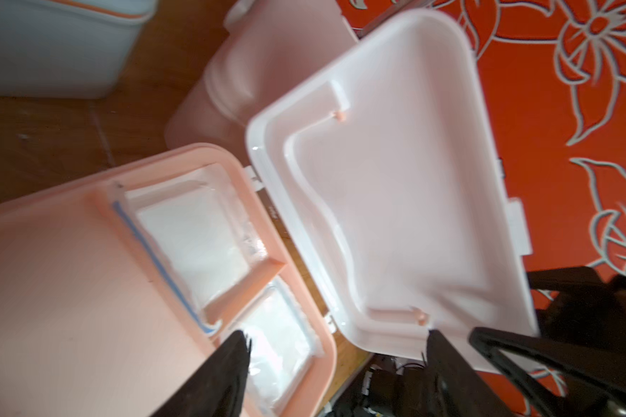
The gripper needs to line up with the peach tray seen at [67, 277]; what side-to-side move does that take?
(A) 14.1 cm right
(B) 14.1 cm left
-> B
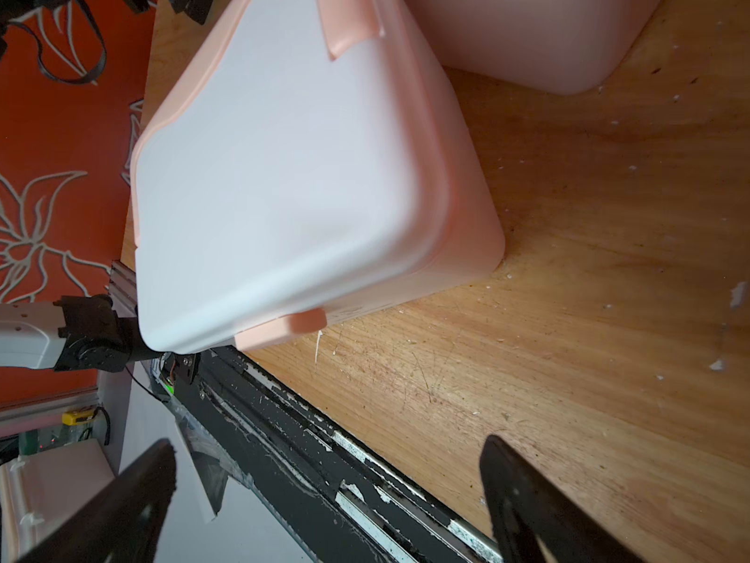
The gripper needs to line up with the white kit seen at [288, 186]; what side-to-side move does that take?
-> 1.8 cm left
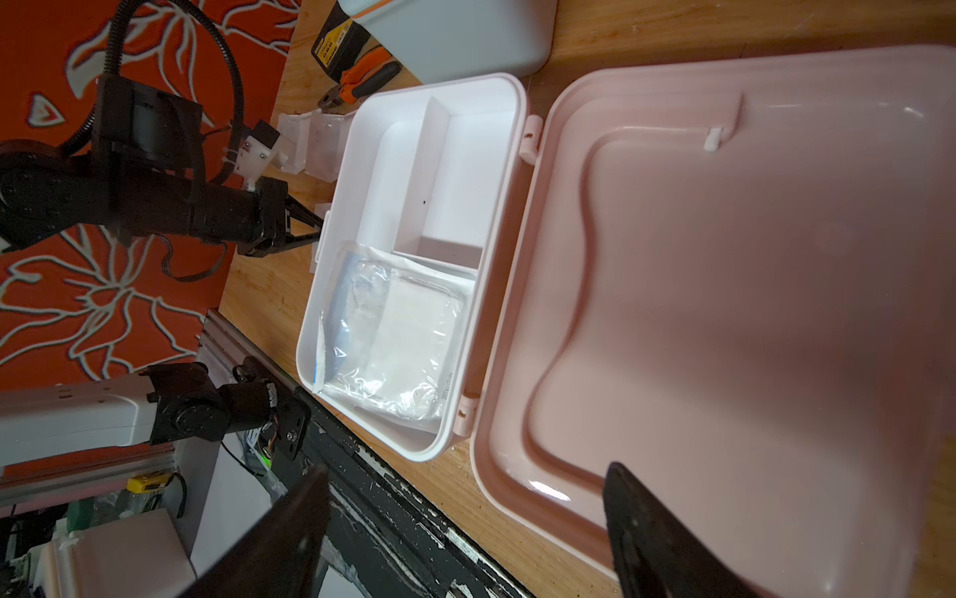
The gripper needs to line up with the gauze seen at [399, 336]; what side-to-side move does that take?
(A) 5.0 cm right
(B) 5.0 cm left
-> B
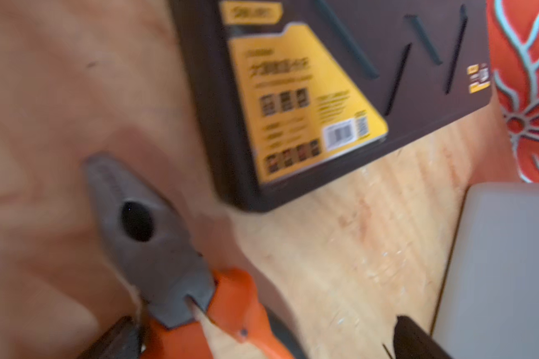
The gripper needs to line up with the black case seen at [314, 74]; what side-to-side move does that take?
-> 2.0 cm right
